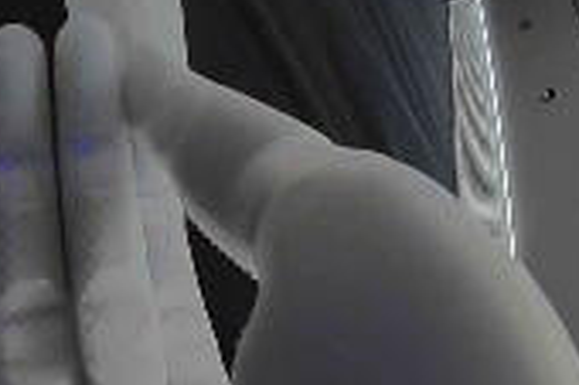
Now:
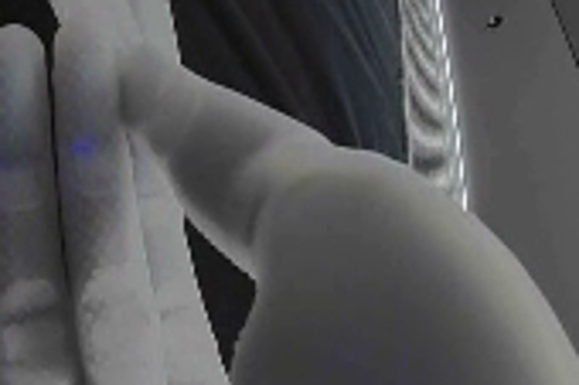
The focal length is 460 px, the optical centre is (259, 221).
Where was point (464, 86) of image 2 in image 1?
[517, 157]
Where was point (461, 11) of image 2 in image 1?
[515, 84]
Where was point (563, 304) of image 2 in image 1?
out of view
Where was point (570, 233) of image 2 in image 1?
out of view
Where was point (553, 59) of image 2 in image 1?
out of view
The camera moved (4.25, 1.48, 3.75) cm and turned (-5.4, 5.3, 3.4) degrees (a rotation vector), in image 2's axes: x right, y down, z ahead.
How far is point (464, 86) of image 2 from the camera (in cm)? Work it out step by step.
In image 1: (517, 157)
Lens distortion: too large to triangulate
Depth by eye ≈ 176.7 cm
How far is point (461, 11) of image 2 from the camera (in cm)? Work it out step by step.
In image 1: (515, 84)
Lens distortion: too large to triangulate
Depth by eye ≈ 195.3 cm
